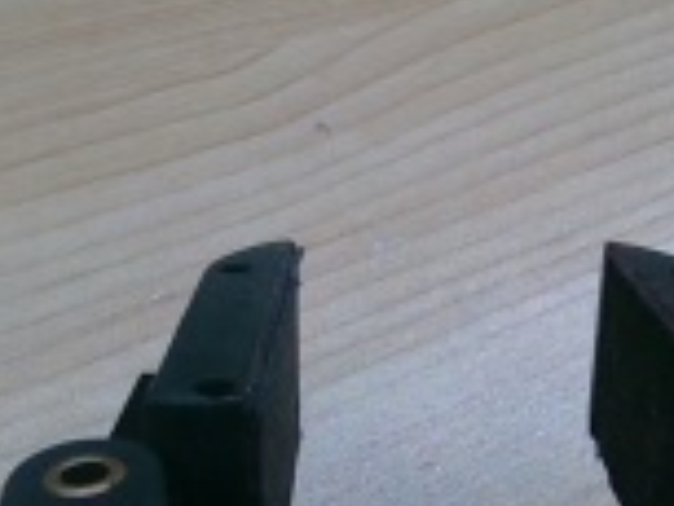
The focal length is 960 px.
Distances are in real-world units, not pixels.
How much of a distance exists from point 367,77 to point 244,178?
0.036 metres

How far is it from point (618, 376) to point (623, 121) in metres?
0.099

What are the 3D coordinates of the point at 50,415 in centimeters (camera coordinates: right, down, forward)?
(-4.2, 2.4, 13.9)

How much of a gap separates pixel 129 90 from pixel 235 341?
0.379 ft

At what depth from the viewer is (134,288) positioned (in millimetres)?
155

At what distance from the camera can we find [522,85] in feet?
0.619

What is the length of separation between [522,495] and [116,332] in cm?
6.6

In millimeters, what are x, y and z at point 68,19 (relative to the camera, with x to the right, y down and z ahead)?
(-55, -48, 199)

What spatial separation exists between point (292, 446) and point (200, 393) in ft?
0.073

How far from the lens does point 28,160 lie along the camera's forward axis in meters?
0.173

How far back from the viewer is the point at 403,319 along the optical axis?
0.152 metres

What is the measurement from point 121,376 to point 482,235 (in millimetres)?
64

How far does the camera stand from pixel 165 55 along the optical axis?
19.3 cm

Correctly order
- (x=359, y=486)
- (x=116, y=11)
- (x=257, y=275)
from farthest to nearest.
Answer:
(x=116, y=11), (x=359, y=486), (x=257, y=275)

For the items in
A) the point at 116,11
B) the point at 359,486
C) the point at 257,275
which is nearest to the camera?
the point at 257,275

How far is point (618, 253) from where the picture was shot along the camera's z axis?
0.318 ft

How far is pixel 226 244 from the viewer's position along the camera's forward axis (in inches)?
6.34

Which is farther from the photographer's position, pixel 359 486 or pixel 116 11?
pixel 116 11

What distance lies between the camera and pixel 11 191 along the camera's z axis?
168 mm

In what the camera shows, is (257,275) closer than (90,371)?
Yes

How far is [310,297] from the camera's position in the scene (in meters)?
0.154

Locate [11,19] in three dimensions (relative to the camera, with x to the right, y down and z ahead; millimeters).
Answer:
(-67, -48, 198)

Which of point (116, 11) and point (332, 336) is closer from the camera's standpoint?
point (332, 336)
